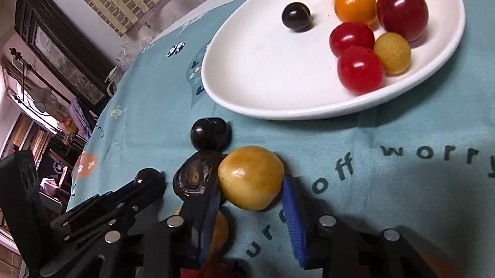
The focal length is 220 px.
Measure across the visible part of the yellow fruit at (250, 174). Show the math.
True span ≈ 3.6 cm
Opposite edges: (236, 205), (264, 148)
Span in pixels = √((264 - 236)² + (205 - 148)²) = 64 px
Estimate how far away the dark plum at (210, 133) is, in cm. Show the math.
True span ≈ 3.3 cm
Opposite edges: (190, 131), (231, 136)
Span in pixels = √((231 - 190)² + (136 - 131)²) = 41 px
Distance = focal length · true span / span in pixels = 220 · 3.3 / 41 = 17.7 cm
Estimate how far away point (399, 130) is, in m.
0.10
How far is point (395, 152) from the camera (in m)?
0.10
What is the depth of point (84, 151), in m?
0.41
